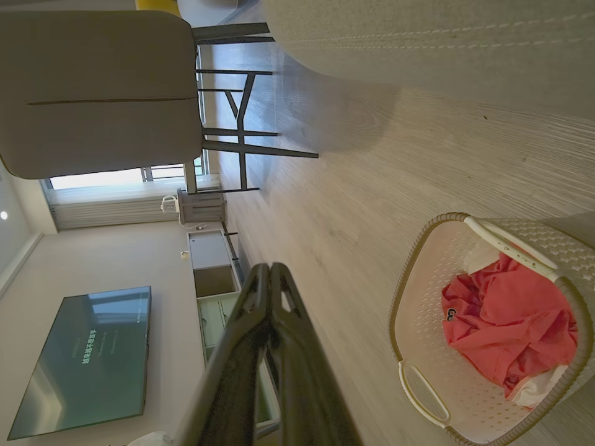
The point at (32, 324) is farther from the camera than the point at (94, 42) by 1.42 m.
From the camera's viewpoint, the closer of the point at (72, 151) and the point at (269, 203) is the point at (72, 151).
Measured point to point, the wall television seen at (86, 360) and the point at (269, 203) are 1.57 m apart.
The scene depth at the wall television seen at (86, 360) is 1.79 m.
Measured from the camera, the point at (43, 243) sits behind the point at (584, 194) by 2.61 m.
The point at (56, 217) sits 3.12 m from the camera.
The segment joining the point at (32, 324) and the point at (584, 194) has a length of 3.08 m.
